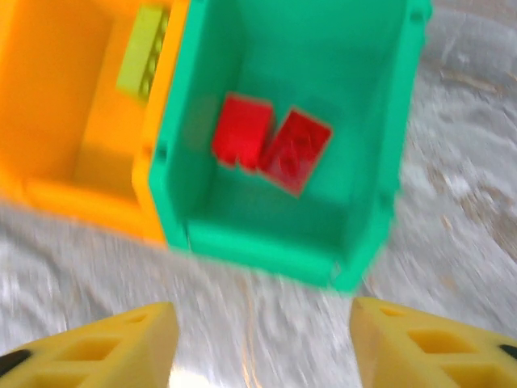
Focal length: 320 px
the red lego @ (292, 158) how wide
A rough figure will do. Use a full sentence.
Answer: The width of the red lego @ (292, 158) is 31 mm.
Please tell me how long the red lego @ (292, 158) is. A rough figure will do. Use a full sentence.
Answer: Measured along its longest side, the red lego @ (292, 158) is about 47 mm.
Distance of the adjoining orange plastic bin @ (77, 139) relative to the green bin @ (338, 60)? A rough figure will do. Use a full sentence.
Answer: A string stretched from the green bin @ (338, 60) to the adjoining orange plastic bin @ (77, 139) would measure 213 mm.
